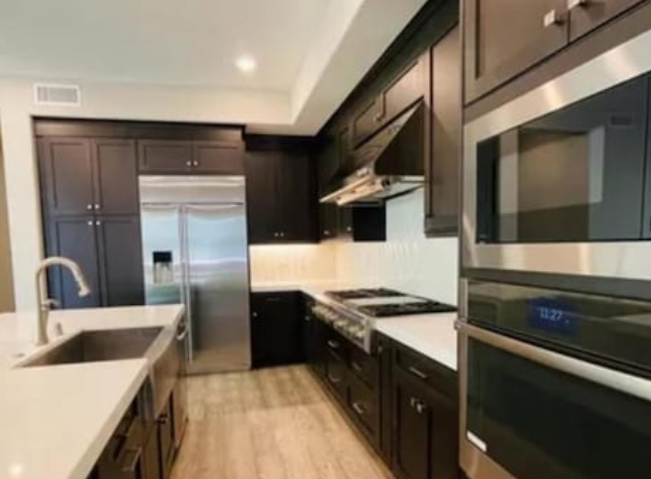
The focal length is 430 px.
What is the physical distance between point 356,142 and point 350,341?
1580 mm

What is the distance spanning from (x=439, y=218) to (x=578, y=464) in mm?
1324

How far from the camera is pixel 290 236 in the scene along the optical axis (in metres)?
4.85

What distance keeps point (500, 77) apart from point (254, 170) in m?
3.75

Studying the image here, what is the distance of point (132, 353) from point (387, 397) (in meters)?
1.37

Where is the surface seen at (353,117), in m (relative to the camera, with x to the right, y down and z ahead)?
(0.21, -0.95, 3.56)

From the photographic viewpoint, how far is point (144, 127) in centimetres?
420

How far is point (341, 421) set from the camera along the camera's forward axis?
3.07 m

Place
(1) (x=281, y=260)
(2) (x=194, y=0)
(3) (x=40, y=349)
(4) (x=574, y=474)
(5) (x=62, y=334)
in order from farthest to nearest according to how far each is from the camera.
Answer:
(1) (x=281, y=260)
(2) (x=194, y=0)
(5) (x=62, y=334)
(3) (x=40, y=349)
(4) (x=574, y=474)

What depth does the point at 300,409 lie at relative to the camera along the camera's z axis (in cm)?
333

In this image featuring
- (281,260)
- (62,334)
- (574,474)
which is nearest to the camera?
(574,474)

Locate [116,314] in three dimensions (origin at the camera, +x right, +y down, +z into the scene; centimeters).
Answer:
(-131, 47, 261)

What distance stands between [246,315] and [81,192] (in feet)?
6.45

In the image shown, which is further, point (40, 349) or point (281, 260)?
point (281, 260)

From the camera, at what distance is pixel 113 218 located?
4.09 meters

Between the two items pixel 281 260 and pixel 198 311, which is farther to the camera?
pixel 281 260

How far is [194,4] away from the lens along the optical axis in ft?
9.15

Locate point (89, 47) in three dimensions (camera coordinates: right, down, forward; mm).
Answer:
(-1787, -1440, 3290)

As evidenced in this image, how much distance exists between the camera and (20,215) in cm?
379

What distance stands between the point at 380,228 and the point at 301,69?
1.52 meters

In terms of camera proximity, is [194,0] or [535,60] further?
[194,0]

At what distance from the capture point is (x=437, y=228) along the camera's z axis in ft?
7.17

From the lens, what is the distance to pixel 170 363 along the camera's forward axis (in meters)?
2.12
